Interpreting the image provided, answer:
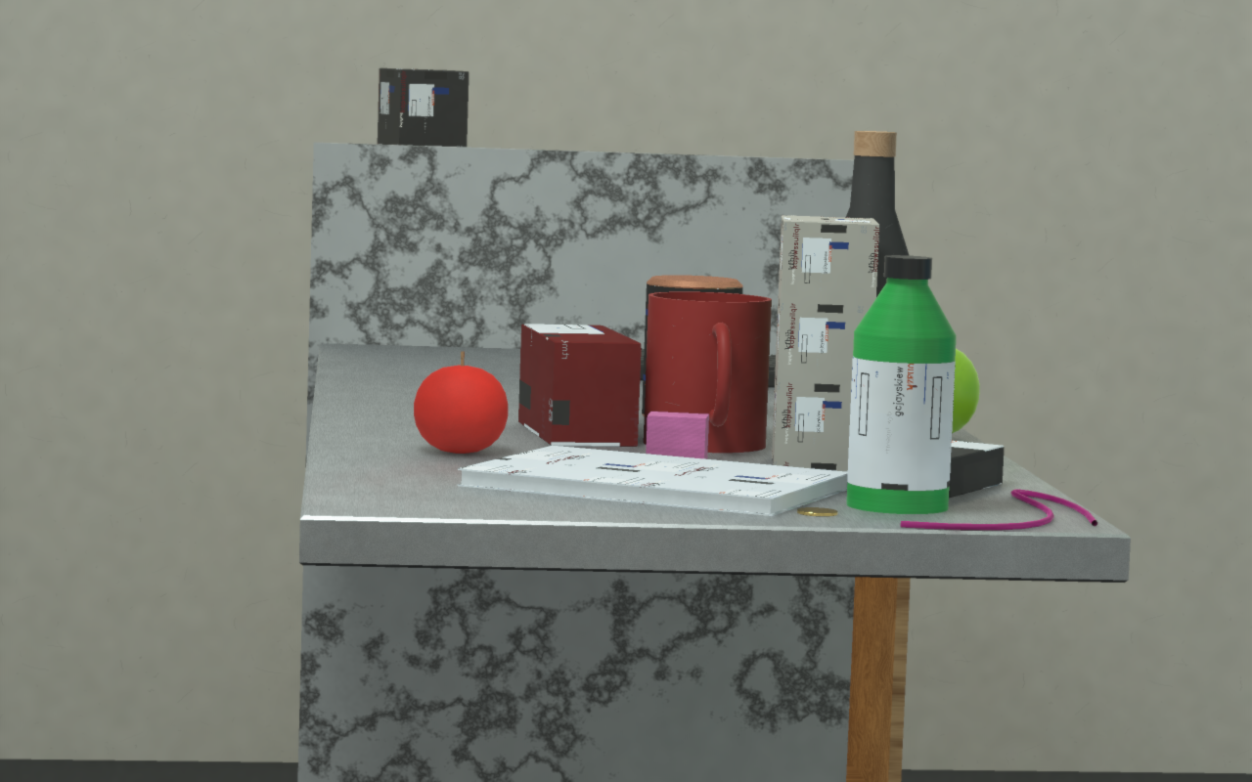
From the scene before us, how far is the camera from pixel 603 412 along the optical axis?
89.05 inches

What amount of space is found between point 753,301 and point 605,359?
127 millimetres

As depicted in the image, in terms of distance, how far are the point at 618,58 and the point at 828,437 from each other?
263.7 cm

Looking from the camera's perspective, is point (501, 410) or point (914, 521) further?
point (501, 410)

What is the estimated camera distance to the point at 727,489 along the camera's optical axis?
6.514 feet

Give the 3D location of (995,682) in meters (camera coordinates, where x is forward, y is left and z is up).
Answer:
(4.914, -0.572, -0.452)

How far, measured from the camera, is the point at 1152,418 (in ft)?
16.053

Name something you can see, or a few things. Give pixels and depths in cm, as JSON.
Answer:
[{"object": "mug", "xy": [711, 364], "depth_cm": 224.5}]

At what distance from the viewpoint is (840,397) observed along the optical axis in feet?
7.104

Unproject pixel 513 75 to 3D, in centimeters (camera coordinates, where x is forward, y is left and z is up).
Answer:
(473.3, 16.9, 47.1)

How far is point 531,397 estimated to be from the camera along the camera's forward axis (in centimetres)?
233.5

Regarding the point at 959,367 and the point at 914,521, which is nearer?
the point at 914,521

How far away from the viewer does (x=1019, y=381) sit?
4.865 meters

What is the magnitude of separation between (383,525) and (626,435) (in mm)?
406

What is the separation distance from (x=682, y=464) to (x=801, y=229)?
0.617 ft

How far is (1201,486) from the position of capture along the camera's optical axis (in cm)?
491.3

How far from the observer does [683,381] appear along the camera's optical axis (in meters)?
2.250

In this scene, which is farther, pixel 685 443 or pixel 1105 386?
pixel 1105 386
